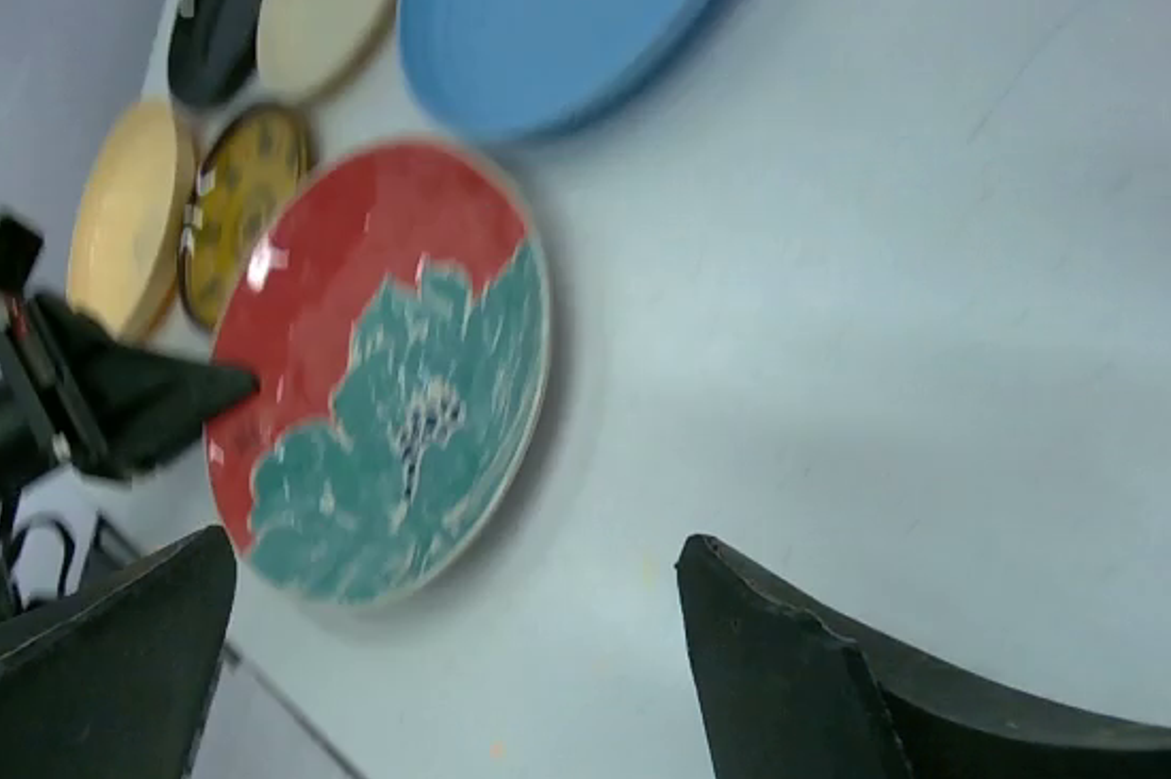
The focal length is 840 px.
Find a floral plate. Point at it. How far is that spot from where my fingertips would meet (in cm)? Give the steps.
Where the fingertips would meet: at (454, 548), depth ≈ 14.9 cm
Floral plate: at (388, 316), depth ≈ 39.7 cm
Ahead = object depth - fingertip depth = 39.7 - 14.9 = 24.8 cm
Right of the fingertips ≈ -4.2 cm
Down from the fingertips ≈ -8.3 cm
Straight-line distance = sqrt(ahead^2 + right^2 + down^2) = sqrt(24.8^2 + (-4.2)^2 + (-8.3)^2) = 26.5 cm
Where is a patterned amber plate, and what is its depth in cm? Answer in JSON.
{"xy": [250, 175], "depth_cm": 54.1}
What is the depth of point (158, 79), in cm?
70.9
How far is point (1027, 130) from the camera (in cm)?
22.4
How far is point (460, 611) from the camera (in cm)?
34.9
